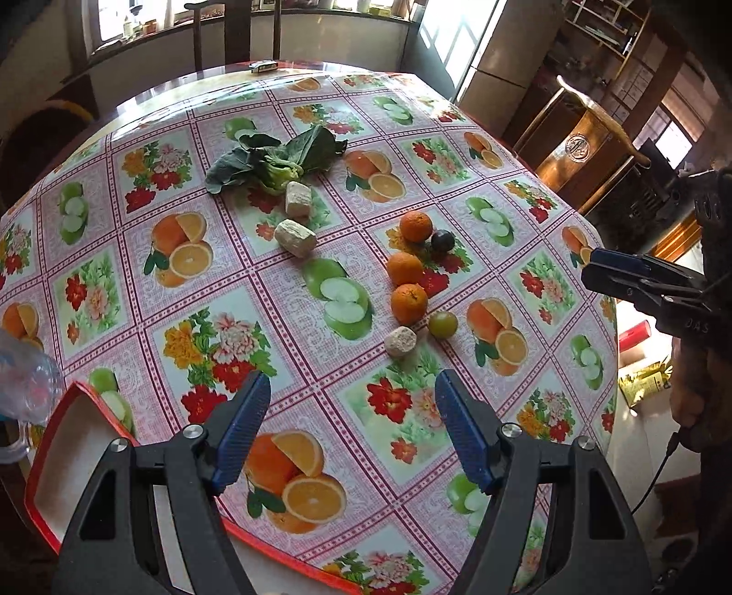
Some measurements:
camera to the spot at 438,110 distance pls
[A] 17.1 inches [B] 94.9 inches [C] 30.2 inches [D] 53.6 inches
A
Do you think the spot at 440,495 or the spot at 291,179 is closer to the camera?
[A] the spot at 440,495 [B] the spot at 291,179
A
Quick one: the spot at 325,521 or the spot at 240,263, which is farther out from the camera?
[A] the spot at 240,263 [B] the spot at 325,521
A
